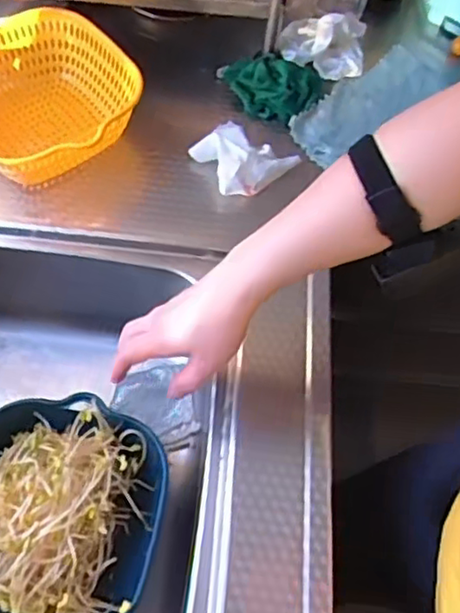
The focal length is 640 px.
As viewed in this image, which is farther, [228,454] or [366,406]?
[366,406]

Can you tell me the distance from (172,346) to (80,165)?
0.30 m

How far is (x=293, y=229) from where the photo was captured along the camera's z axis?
45.4cm

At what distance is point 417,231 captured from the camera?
44.6 cm

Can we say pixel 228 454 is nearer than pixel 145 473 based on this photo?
Yes

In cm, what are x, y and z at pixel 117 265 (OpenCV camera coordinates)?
(-12.1, -4.5, 68.2)

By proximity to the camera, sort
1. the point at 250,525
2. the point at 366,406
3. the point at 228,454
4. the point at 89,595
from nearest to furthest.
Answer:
the point at 228,454
the point at 89,595
the point at 250,525
the point at 366,406

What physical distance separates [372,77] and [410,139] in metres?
0.46

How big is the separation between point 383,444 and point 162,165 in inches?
32.94

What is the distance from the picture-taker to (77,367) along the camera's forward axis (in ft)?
2.66

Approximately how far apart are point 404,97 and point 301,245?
18.56 inches

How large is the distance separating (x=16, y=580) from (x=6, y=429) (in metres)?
0.15

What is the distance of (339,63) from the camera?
79.2cm

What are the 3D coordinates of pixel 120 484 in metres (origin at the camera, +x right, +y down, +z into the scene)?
(-0.117, 0.188, 0.702)

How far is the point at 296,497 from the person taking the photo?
859mm

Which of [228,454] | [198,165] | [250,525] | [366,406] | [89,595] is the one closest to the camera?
[228,454]

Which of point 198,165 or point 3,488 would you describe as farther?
point 198,165

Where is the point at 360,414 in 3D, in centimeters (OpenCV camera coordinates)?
(26.0, 21.1, 130.7)

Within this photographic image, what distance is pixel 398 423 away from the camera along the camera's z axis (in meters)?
1.30

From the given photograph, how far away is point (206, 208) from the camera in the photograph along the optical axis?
2.356ft

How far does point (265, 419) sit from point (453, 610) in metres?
0.36

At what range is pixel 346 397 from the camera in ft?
4.24

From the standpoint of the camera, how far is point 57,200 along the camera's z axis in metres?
0.69
